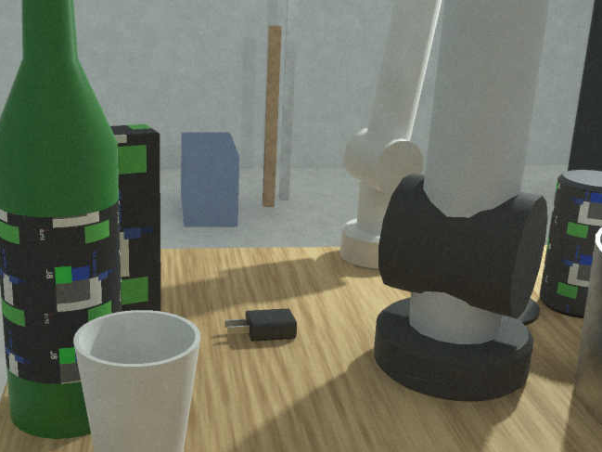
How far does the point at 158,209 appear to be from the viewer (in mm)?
640

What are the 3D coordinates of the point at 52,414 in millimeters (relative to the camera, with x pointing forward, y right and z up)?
(508, -158, -120)

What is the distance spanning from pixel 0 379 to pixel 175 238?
3.604ft

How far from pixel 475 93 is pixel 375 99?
0.263 m

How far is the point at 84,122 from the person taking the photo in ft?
1.536

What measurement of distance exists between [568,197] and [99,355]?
434mm

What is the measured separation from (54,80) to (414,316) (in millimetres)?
316

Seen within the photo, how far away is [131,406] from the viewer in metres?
0.445

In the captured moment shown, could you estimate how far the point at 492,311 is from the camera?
1.911ft

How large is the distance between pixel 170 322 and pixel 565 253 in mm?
390

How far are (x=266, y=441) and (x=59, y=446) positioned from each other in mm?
132

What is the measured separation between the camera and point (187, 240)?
2912 mm

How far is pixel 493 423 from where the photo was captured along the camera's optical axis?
564mm

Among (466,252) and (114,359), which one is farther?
(466,252)

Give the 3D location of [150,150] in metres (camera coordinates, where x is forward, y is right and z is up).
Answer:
(0.622, -0.116, 0.058)

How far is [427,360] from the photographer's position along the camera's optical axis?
58.2 cm

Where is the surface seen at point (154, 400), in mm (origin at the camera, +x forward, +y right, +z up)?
(447, -81, -97)

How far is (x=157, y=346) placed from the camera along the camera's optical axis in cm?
50.3

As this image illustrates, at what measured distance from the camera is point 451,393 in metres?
0.584
